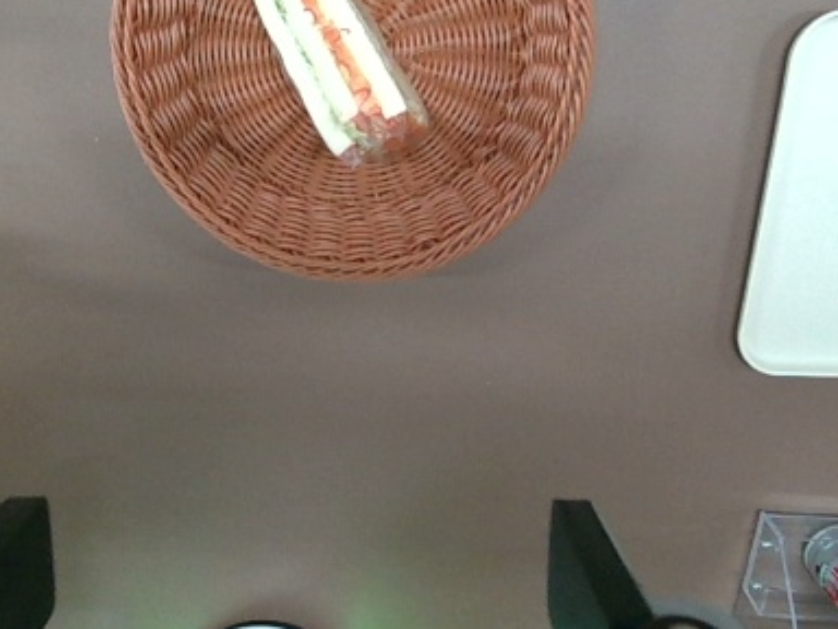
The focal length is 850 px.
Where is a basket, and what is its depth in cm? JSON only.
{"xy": [210, 145], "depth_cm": 57.1}
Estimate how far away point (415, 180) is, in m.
0.582
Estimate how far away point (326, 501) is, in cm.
68.4
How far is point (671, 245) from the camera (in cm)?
60.8
